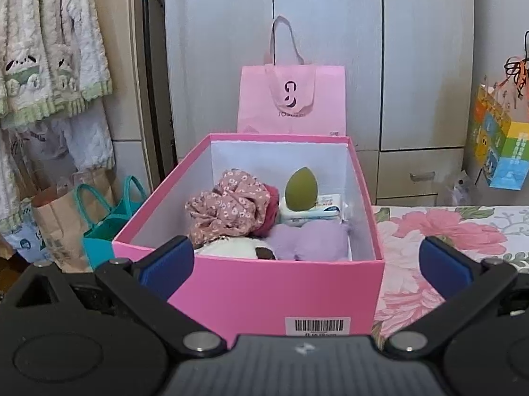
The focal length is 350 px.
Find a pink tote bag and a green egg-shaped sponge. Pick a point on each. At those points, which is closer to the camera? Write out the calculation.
Pink tote bag: at (302, 99), depth: about 101.3 cm
Green egg-shaped sponge: at (302, 184), depth: about 41.9 cm
Comparison: 41.9 < 101.3
Closer: green egg-shaped sponge
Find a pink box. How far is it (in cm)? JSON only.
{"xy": [234, 297], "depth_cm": 23.8}
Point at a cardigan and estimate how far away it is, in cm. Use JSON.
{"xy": [35, 61], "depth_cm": 76.3}
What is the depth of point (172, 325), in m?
0.062
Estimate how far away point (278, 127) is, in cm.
100.6
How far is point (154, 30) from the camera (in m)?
1.119
